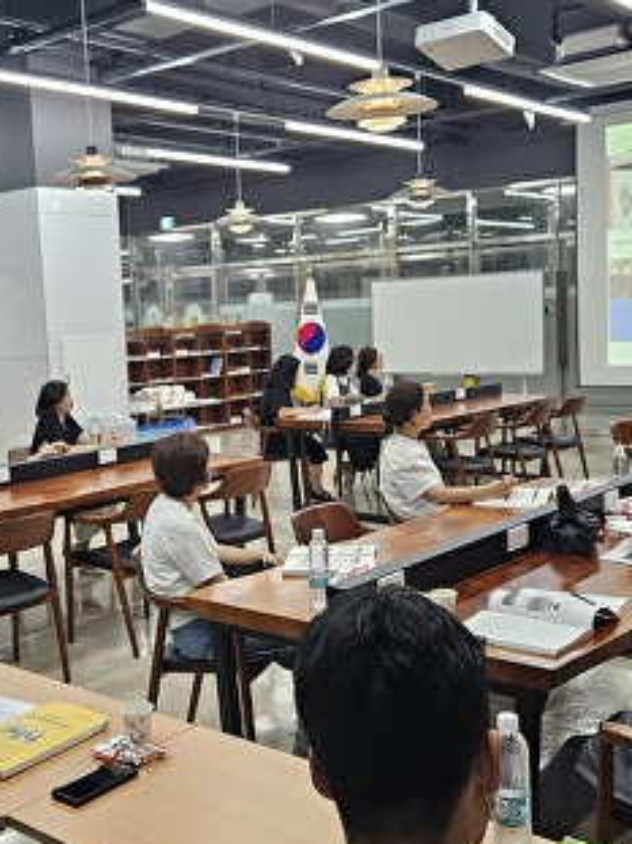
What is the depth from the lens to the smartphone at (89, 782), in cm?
189.7
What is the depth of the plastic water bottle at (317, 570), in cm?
310.0
